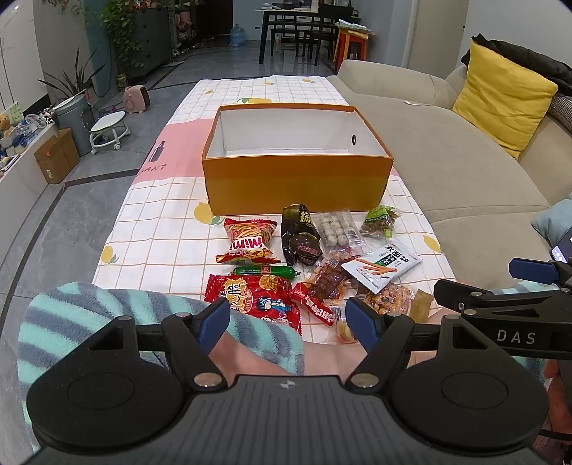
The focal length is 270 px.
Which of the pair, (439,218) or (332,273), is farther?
(439,218)

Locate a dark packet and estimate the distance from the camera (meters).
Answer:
(299,233), 0.383 meters

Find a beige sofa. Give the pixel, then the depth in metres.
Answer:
[446,160], 0.618 metres

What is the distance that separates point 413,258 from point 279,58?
3.63 m

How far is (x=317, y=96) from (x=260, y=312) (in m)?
0.83

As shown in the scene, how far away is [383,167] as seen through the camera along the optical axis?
392 mm

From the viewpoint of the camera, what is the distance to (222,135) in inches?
21.24

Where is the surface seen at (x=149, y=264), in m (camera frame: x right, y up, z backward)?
(-0.211, -0.040, -0.370)

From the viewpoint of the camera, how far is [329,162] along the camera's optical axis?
0.38 m

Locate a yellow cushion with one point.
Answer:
(504, 96)

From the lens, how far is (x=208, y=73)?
2.50 metres

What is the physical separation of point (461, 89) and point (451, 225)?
1040 mm

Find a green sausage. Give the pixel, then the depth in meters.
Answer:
(266, 270), 0.346 meters

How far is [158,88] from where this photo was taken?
86.16 inches

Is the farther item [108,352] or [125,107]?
[125,107]

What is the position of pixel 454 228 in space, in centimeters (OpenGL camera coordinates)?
(34.4, 2.1, -47.2)

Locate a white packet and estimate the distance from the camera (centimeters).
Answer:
(380,267), 35.7 centimeters

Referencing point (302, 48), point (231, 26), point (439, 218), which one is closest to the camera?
point (439, 218)

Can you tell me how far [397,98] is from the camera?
3.173ft

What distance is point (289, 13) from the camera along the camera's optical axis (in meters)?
2.37

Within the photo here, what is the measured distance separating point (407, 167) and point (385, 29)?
238.7 cm

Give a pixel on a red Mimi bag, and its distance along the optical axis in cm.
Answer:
(251, 241), 34.4 cm

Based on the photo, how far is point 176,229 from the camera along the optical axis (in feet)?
1.38
